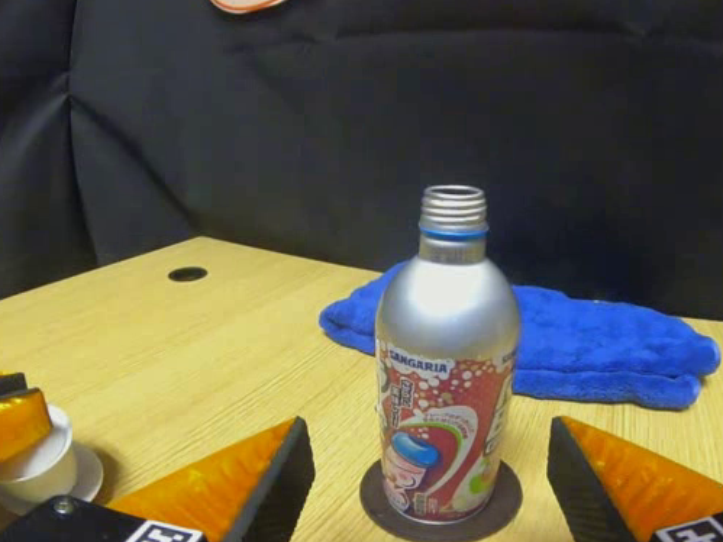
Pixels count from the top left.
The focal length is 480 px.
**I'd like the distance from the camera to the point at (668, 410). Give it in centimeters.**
Roughly 27.7 cm from the viewpoint.

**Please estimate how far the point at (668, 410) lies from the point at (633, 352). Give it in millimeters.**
I get 60 mm.

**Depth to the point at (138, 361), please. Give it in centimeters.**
About 37.4 cm.

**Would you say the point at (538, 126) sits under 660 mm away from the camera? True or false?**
True

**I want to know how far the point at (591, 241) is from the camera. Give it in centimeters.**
That's 39.9 cm.

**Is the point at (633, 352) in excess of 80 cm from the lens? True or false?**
False

